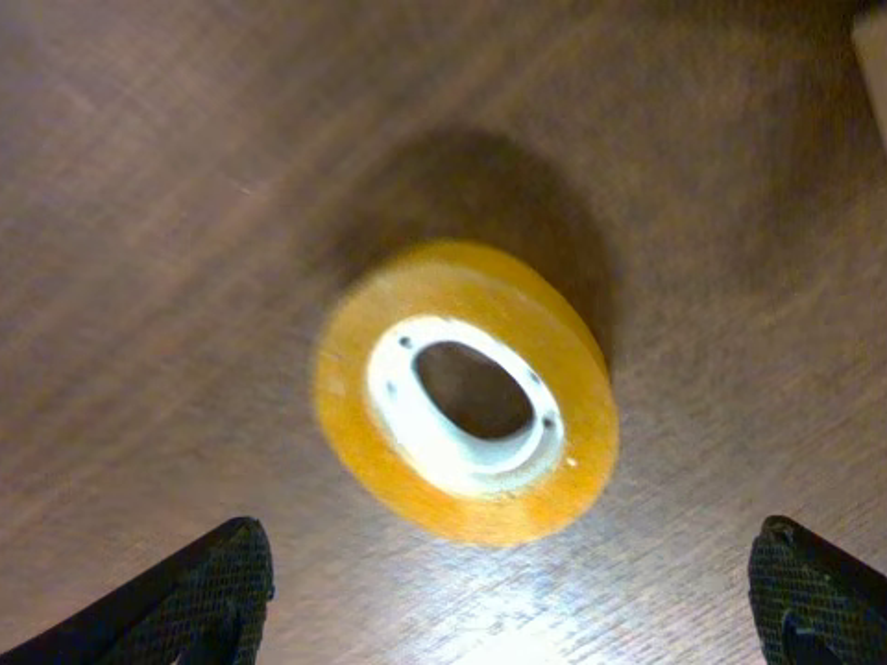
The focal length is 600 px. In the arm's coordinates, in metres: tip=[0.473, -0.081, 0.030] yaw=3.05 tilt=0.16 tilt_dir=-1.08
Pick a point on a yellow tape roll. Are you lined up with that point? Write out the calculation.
Yellow tape roll: pixel (466, 390)
Going straight down, the gripper lands at: (522, 472)
Gap right in the image ≈ -0.014 m
Gap up in the image ≈ 0.010 m
Image right, in the arm's axes = (cos(yaw), sin(yaw)) = (cos(3.05), sin(3.05)) = (-0.996, 0.091)
Image up, in the arm's axes = (-sin(yaw), cos(yaw)) = (-0.091, -0.996)
Move = gap right × image right + gap up × image up = -0.014 × (-0.996, 0.091) + 0.010 × (-0.091, -0.996) = (0.013, -0.011) m
Target = tip + move = (0.473, -0.081) + (0.013, -0.011) = (0.486, -0.092) m
Distance to move = √(0.013² + (-0.011)²) = 0.017 m
Lined up (within 0.02 m)? 0.017 < 0.02, so yes
